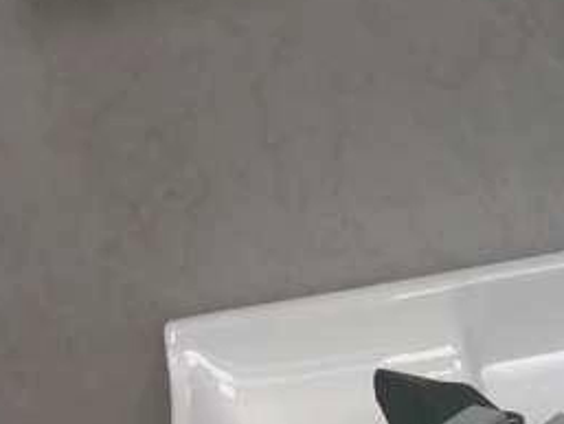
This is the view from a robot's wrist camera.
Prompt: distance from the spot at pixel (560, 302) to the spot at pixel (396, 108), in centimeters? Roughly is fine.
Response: About 19 cm

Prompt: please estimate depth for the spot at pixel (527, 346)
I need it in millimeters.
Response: About 679 mm

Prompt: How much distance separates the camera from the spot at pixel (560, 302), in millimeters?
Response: About 678 mm

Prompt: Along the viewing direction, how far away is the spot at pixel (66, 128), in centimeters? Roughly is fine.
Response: About 63 cm

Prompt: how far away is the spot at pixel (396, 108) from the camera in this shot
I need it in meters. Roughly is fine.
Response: About 0.65 m

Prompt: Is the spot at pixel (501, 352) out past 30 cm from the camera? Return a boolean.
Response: True

